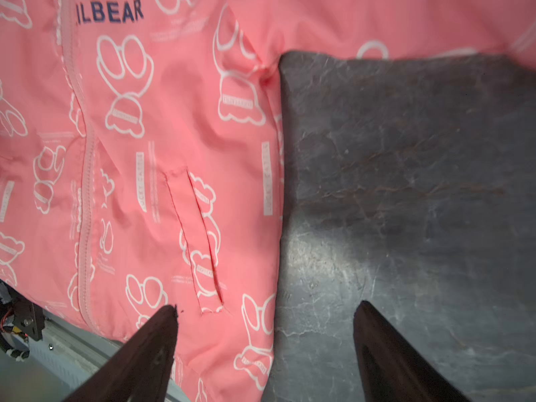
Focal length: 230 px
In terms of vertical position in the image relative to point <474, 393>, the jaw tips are further up.
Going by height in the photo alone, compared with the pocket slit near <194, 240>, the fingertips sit lower.
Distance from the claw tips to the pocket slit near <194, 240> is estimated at 86 mm.
